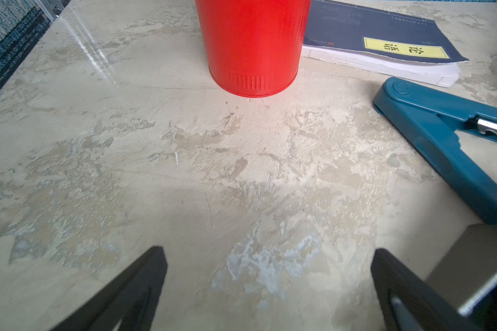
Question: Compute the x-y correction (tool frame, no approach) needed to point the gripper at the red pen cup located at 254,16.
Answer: Approximately 1.3 centimetres left and 9.1 centimetres up.

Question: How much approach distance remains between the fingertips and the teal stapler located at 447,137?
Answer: 10.3 centimetres along the approach axis.

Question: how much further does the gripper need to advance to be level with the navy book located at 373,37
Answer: 22.1 centimetres in the pointing direction.

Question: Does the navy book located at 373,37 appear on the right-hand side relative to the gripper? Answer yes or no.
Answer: Yes.

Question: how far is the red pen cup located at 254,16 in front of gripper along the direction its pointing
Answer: 11.8 centimetres in the pointing direction.

